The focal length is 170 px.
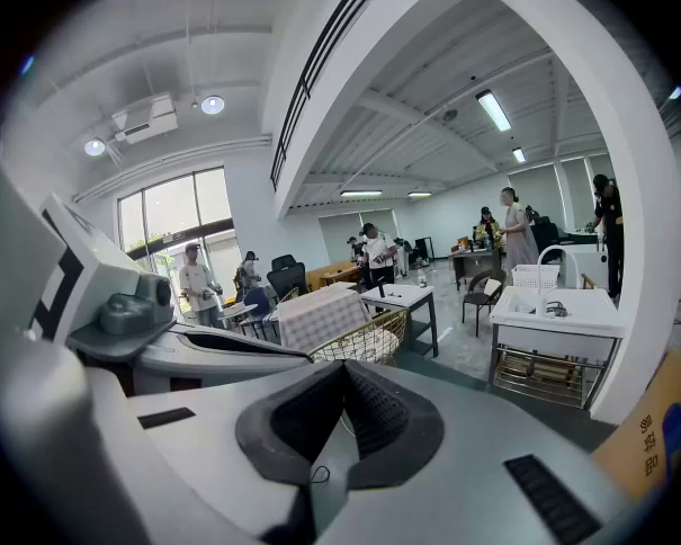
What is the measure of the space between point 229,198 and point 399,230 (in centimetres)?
560.9

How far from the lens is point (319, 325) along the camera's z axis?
47.07 inches

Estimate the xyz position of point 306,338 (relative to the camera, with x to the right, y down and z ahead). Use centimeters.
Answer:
(-24.3, 47.2, 115.6)

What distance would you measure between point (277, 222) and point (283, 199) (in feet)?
3.68

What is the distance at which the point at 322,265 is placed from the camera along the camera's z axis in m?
5.08

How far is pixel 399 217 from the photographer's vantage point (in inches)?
236.99

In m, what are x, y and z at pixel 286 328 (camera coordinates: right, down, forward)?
(-0.373, 0.382, 1.106)

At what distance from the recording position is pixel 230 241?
4.29 metres

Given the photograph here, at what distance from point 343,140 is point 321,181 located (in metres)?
1.06

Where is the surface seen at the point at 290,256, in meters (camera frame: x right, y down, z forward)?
(-0.675, -0.224, 2.262)

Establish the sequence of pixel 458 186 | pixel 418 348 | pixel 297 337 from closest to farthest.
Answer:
1. pixel 297 337
2. pixel 418 348
3. pixel 458 186

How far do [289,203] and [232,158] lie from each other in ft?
8.49

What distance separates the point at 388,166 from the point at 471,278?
3.02 meters

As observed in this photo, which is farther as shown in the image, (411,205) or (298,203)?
(411,205)

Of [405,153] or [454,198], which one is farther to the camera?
[454,198]

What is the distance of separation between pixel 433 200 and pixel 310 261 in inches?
190.14

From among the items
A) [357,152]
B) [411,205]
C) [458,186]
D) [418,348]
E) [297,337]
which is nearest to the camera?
[297,337]

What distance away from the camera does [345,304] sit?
1.28 metres

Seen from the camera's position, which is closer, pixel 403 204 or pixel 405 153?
pixel 405 153

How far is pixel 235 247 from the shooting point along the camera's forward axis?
436.0 centimetres

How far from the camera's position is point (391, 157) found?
297.6cm

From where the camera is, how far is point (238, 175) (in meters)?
4.00

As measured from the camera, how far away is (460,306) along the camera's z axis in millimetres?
2402
